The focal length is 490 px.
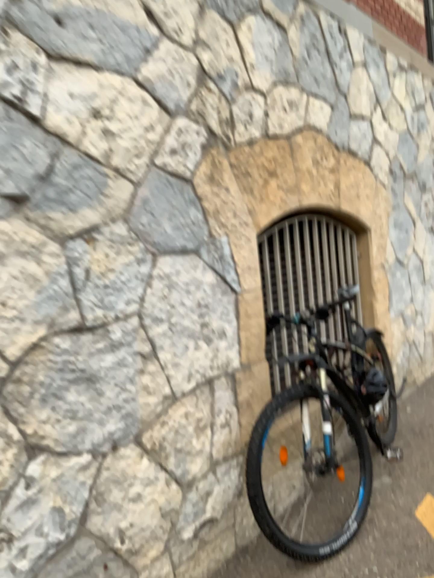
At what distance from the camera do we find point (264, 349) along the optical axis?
2281 millimetres

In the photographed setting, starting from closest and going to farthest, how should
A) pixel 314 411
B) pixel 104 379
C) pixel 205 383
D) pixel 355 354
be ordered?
pixel 104 379 < pixel 205 383 < pixel 314 411 < pixel 355 354

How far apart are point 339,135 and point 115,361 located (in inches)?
84.0

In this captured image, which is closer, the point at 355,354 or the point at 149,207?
the point at 149,207

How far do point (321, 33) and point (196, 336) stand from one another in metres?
2.07

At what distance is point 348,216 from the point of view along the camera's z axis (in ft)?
10.4

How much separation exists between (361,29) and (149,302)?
2.71m

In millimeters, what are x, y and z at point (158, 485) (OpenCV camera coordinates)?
(-216, 757, 1810)

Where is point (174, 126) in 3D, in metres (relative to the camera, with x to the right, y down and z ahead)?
(-0.17, -0.62, 1.93)

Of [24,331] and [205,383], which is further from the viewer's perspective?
[205,383]

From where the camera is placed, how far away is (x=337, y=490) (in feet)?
8.25

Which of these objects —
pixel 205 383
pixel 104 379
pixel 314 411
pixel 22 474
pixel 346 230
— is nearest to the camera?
pixel 22 474

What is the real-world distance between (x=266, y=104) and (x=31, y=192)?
1419 mm

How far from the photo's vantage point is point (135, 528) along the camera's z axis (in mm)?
1725

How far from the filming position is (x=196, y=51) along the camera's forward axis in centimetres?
204

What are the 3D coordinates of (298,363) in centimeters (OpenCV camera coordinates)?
(42, 41, 247)

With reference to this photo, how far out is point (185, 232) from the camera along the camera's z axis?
197 centimetres

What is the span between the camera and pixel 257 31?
2.39 metres

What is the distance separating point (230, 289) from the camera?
7.13 ft

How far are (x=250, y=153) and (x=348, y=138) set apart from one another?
112cm

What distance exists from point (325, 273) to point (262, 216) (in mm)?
869

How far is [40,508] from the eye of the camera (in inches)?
57.4

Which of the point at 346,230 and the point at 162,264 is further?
the point at 346,230
